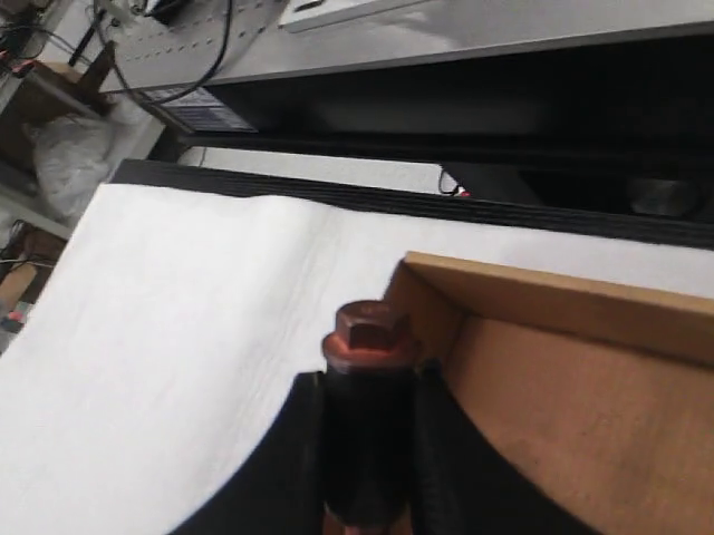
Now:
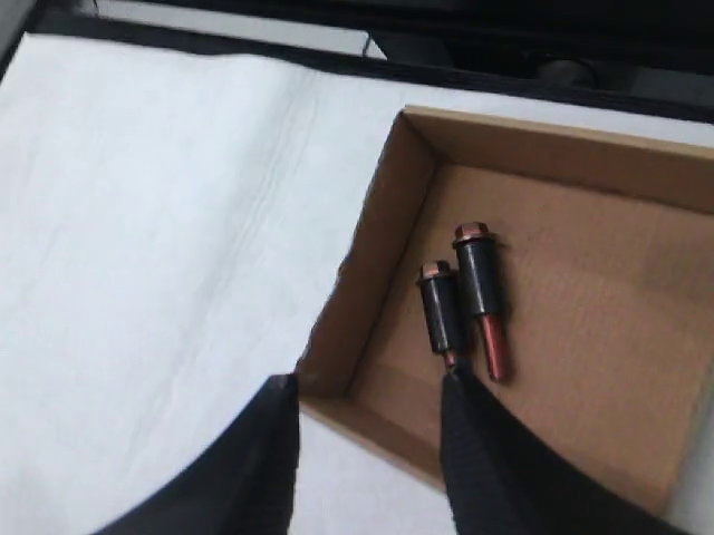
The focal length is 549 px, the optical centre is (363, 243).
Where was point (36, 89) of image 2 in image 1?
[101, 236]
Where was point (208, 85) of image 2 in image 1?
[238, 227]
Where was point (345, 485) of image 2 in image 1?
out of view
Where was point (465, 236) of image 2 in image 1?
hidden
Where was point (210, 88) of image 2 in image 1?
[240, 231]
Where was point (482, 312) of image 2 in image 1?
out of view
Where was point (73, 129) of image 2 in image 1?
[121, 276]
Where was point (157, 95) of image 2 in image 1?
[194, 239]
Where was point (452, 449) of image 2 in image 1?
on the gripper
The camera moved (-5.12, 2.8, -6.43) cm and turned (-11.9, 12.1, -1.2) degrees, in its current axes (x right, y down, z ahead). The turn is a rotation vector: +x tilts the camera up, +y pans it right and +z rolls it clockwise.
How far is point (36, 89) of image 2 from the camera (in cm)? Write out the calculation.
In image 1: (101, 236)
Lens distortion: small
With the camera's turn undone = (101, 236) rotated by (11.9, -12.1, 1.2) degrees = (-69, 102)
Shift in x = -69 − 36 = -105 px
Pixels from centre = -69 − 363 = -432 px
Depth = (focal length × move right − pixels from centre × move ahead) / shift = (549 × (-5.12) − (-432) × (-6.43)) / (-105) = (-2810.88 − 2777.76) / (-105) = -5588.64 / (-105) = 53.2 cm
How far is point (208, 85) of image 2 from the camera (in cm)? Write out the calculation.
In image 1: (238, 227)
Lens distortion: small
With the camera's turn undone = (238, 227) rotated by (11.9, -12.1, 1.2) degrees = (103, 100)
Shift in x = 103 − 208 = -105 px
Pixels from centre = 103 − 363 = -260 px
Depth = (focal length × move right − pixels from centre × move ahead) / shift = (549 × (-5.12) − (-260) × (-6.43)) / (-105) = (-2810.88 − 1671.8) / (-105) = -4482.68 / (-105) = 42.7 cm
